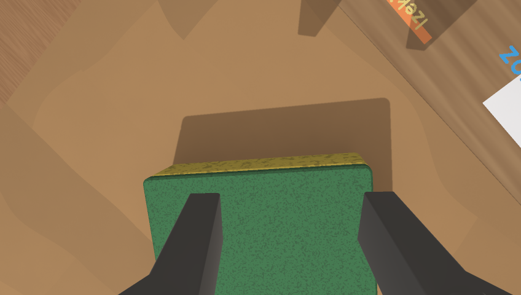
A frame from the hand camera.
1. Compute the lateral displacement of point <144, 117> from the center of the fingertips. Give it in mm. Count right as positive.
-80
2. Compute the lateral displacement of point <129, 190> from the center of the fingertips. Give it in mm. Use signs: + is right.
-94
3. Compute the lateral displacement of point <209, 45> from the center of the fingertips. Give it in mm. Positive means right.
-38
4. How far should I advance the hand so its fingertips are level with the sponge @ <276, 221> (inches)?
1.6
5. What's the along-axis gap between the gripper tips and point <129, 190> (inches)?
3.5
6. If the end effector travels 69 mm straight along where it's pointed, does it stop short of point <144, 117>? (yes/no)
yes
